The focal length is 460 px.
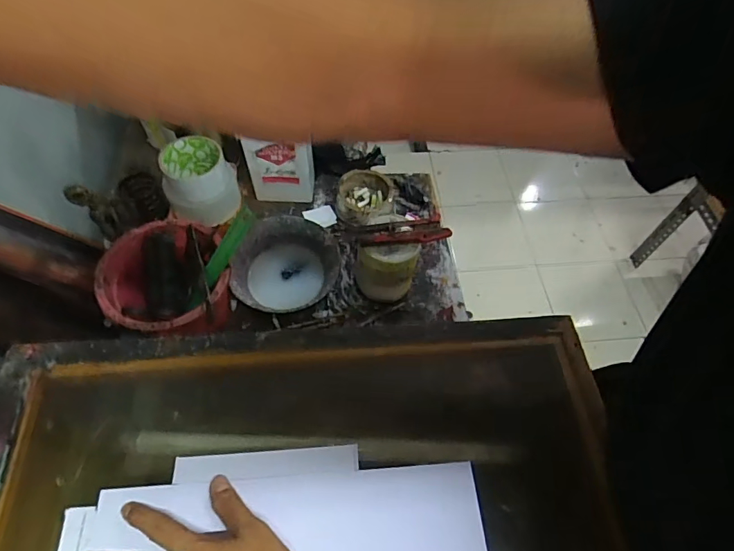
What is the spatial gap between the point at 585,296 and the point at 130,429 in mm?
1684

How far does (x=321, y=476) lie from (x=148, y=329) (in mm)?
254

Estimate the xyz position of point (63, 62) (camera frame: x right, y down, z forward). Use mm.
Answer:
(-98, -69, 147)

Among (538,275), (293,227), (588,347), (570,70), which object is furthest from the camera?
(538,275)

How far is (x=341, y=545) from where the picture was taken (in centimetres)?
38.6

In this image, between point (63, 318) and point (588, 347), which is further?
point (588, 347)

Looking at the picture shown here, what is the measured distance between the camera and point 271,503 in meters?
0.400

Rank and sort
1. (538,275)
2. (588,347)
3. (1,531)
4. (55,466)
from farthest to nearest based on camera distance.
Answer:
(538,275) > (588,347) > (55,466) > (1,531)

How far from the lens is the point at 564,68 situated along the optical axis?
0.207 m

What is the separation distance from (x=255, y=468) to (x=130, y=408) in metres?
0.221

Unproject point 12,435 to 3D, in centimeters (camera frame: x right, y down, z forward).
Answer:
(-32.2, 14.5, 41.4)

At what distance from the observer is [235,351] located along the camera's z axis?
0.470 metres

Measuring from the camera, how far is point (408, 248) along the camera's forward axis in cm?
59.8

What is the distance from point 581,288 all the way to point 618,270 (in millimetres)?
145

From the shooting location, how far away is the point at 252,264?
2.230 feet

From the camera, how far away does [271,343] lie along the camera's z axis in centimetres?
47.6

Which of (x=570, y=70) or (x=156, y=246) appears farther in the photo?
(x=156, y=246)

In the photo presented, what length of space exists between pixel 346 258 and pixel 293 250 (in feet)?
0.286

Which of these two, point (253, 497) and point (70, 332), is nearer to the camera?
point (253, 497)

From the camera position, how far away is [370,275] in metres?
0.628

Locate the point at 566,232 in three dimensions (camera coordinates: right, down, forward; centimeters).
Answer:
(70.8, -15.3, 161.4)

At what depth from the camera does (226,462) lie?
0.416 m

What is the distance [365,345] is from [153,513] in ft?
0.793
